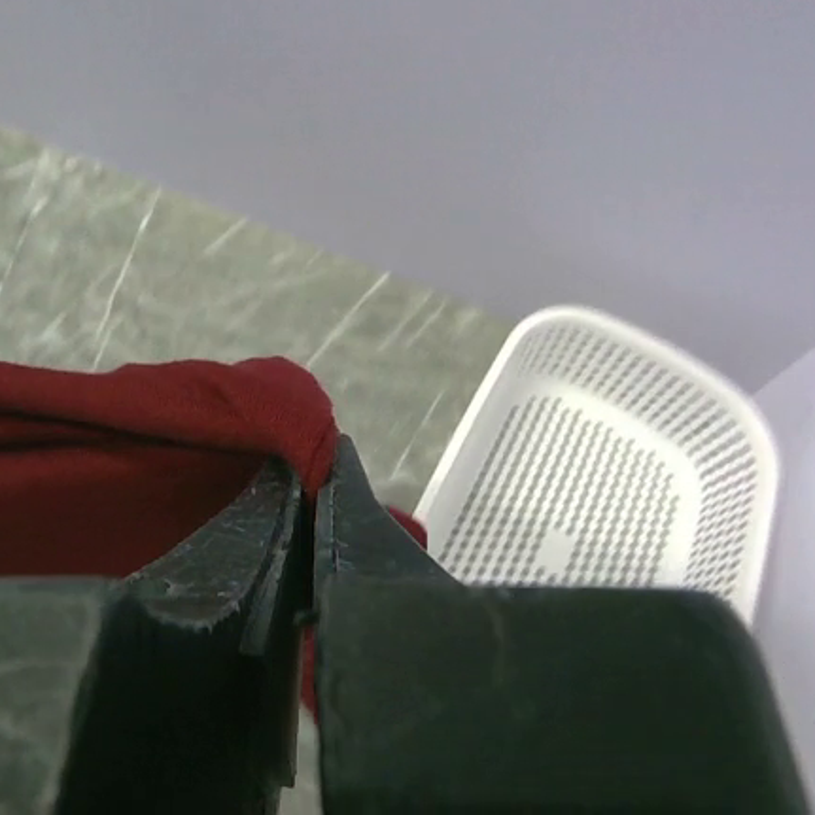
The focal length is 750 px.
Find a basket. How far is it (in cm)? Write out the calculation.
Pixel: (604, 464)
Edges: (453, 435), (775, 480)
Size in pixels = sqrt((775 - 453)^2 + (480 - 435)^2) = 325 px
Real size ≈ 26.4 cm
Distance = focal length * real size / size in pixels = 750 * 26.4 / 325 = 60.9 cm
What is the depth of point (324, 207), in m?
0.69
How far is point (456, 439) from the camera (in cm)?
56.8
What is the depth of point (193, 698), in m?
0.05
